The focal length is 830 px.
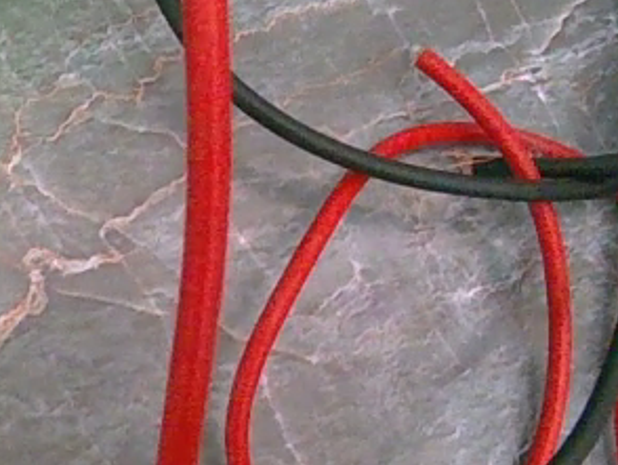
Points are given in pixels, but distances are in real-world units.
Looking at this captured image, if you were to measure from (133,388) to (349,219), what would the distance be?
1.69 inches

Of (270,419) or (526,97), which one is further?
(526,97)

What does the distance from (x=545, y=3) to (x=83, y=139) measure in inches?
3.22

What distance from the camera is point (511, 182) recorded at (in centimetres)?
13.4

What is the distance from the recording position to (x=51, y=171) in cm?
12.2

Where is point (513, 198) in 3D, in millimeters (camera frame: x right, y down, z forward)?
(30, -5, 134)

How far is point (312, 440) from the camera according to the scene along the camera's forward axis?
126 millimetres

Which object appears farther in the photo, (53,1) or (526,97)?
(526,97)

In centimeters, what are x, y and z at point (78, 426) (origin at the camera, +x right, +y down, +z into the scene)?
(-3.4, 2.8, 11.6)

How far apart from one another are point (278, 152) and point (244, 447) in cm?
4.6

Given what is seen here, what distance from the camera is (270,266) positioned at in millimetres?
129

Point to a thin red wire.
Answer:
(198, 203)

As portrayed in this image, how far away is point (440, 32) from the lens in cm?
14.4

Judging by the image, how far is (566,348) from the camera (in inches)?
5.41

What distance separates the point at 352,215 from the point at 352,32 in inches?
1.19

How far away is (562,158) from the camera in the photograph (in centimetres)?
14.0

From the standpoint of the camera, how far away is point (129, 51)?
0.13 metres
